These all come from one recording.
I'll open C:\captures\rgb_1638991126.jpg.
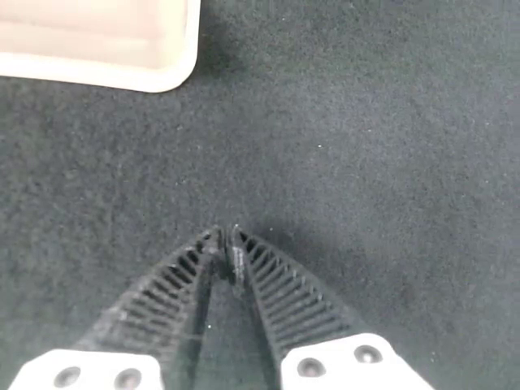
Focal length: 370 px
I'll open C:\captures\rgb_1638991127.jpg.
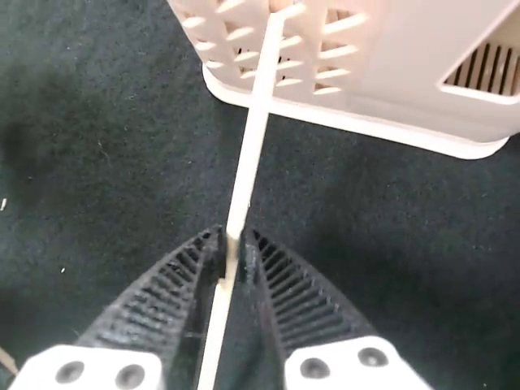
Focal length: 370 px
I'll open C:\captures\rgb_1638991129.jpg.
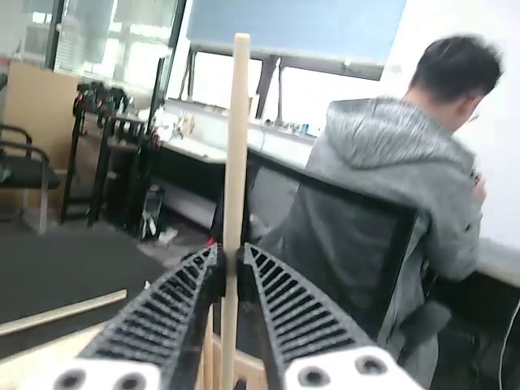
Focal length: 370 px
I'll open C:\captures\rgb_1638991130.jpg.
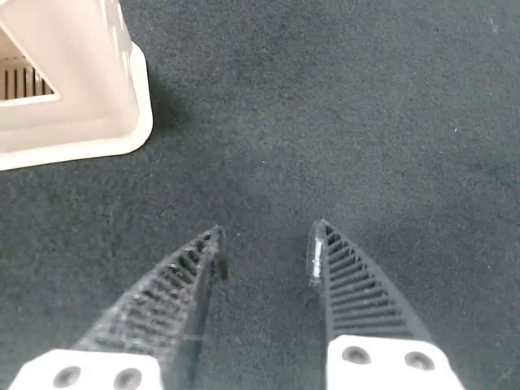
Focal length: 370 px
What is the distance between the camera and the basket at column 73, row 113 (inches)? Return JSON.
{"answer_in": 5.9}
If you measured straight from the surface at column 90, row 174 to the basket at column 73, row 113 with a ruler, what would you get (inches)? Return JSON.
{"answer_in": 1.6}
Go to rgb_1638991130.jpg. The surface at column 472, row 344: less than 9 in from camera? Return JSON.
{"answer": true}
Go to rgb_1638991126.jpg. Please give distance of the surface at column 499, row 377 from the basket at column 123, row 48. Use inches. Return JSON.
{"answer_in": 7.6}
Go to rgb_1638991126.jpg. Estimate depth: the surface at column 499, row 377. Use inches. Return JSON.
{"answer_in": 6.0}
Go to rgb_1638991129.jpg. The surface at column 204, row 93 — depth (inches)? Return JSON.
{"answer_in": 122.0}
